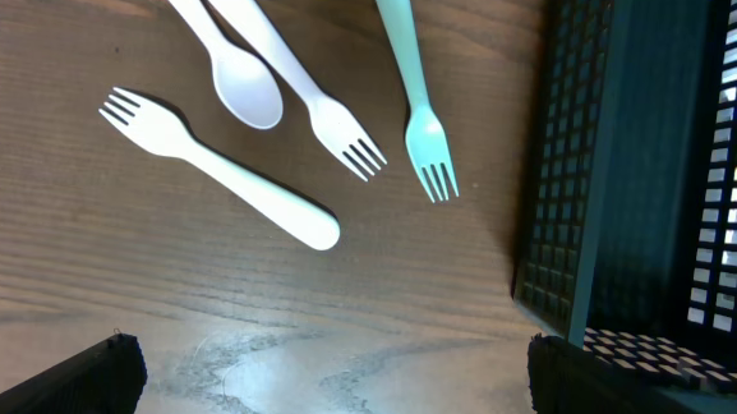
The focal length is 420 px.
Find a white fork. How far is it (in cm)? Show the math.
Pixel: (144, 122)
Edges: (109, 99), (333, 244)
Span in the image = √((333 - 109)² + (244 - 99)²) = 267 px
Actual span ≈ 15.8 cm
Distance from the camera = focal length × actual span / span in the image = 420 × 15.8 / 267 = 24.9 cm
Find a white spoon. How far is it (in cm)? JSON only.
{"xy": [247, 88], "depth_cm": 24.8}
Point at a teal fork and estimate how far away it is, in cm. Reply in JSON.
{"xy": [425, 141], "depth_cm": 25.7}
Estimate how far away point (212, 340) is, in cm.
25.1
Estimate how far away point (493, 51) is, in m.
0.266
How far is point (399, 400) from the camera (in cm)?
26.2
